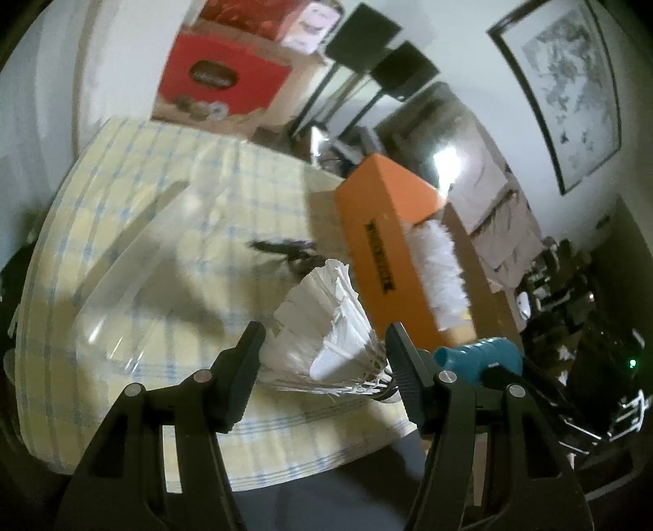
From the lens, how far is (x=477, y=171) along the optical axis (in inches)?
36.97

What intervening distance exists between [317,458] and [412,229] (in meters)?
0.429

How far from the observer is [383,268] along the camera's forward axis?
10.99 inches

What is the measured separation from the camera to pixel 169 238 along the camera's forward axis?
19.7 cm

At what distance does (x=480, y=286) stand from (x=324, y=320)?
0.404 meters

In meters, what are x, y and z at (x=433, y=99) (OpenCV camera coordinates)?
(0.481, -0.728, 0.866)

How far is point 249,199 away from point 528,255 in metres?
2.155

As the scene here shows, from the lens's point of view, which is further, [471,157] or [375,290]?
[471,157]

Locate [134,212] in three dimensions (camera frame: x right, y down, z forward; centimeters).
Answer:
(-17.9, -4.9, 18.4)

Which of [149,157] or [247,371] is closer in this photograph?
[247,371]

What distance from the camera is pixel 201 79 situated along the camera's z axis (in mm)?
390

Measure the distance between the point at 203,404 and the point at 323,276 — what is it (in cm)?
7.3

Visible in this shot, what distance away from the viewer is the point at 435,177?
718 mm

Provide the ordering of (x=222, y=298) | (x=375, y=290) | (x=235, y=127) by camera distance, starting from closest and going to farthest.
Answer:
(x=222, y=298)
(x=375, y=290)
(x=235, y=127)

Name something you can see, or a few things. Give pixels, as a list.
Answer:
- clear plastic tube (126, 293)

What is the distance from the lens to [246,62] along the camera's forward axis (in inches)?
15.22

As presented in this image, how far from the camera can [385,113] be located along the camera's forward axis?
992 millimetres

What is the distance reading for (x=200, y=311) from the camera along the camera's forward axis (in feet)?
0.618
